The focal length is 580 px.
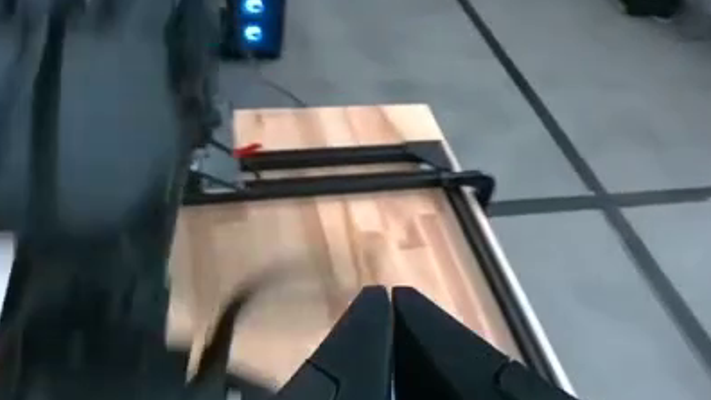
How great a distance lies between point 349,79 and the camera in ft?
8.220

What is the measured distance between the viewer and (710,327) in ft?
6.083

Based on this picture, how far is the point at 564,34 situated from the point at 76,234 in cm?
331.3

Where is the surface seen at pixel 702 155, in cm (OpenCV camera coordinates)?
(149.7, -19.2, 252.8)

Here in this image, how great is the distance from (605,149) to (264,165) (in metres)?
2.035

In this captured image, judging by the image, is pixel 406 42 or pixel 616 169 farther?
pixel 406 42

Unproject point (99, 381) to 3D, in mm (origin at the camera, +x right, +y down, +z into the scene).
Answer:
(-85, 60, 190)

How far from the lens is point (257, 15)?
233.2cm

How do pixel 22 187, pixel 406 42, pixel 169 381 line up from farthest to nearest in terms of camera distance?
pixel 406 42 > pixel 169 381 > pixel 22 187

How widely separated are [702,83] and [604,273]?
161.4 cm

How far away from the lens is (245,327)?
0.633 m

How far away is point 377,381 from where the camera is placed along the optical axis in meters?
0.068

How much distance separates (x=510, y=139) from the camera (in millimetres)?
2399

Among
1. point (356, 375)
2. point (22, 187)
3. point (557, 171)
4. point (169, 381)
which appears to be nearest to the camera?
point (356, 375)

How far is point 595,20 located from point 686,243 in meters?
1.664

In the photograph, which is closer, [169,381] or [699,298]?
[169,381]

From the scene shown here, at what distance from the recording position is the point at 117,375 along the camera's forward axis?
0.630ft

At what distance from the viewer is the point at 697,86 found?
9.671 feet

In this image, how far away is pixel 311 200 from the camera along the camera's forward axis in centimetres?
78.5

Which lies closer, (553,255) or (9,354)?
(9,354)

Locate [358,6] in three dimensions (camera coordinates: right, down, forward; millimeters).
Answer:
(12, -981, 2986)

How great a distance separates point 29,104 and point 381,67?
8.362 ft

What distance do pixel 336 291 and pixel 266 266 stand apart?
89 millimetres
